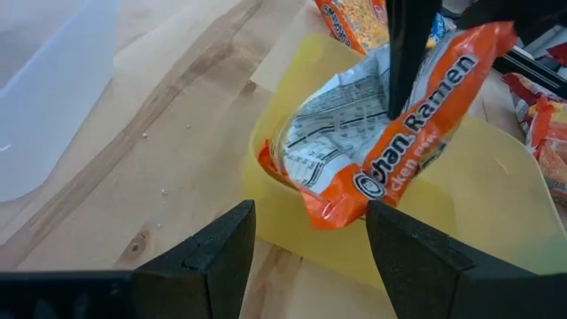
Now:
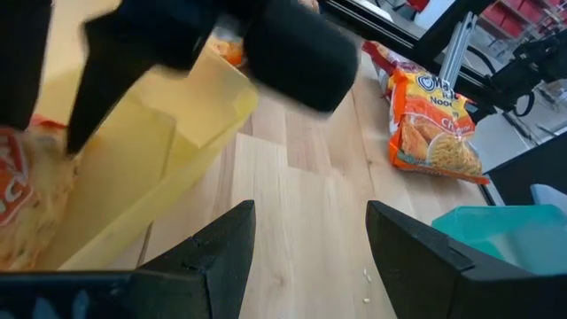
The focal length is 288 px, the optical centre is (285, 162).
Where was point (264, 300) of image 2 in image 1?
hidden
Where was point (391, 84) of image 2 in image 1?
[532, 112]
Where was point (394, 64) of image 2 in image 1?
[538, 94]
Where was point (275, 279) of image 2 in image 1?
hidden
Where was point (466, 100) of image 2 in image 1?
out of view
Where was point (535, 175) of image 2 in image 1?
out of view
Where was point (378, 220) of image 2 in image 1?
on the gripper
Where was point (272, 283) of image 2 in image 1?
hidden
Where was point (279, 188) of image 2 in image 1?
hidden
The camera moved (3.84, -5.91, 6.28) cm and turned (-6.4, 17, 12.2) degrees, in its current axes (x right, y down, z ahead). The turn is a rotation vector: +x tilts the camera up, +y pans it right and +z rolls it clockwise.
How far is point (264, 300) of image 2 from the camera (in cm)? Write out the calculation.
Same point in image 1: hidden, so can't triangulate
Estimated depth ≈ 16.2 cm
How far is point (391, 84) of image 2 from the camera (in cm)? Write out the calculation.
Same point in image 1: (532, 112)
Lens distortion: small
With the camera's turn undone = (532, 112) rotated by (6.4, -17, -12.2) degrees = (400, 53)
Disparity in y = 53 - 84 = -31 px
Pixels from centre = 53 - 162 = -109 px
Depth = (focal length * move down - pixels from centre * move ahead) / disparity = (288 * (-5.91) - (-109) * 6.28) / (-31) = (-1702.08 - (-684.52)) / (-31) = -1017.56 / (-31) = 32.8 cm
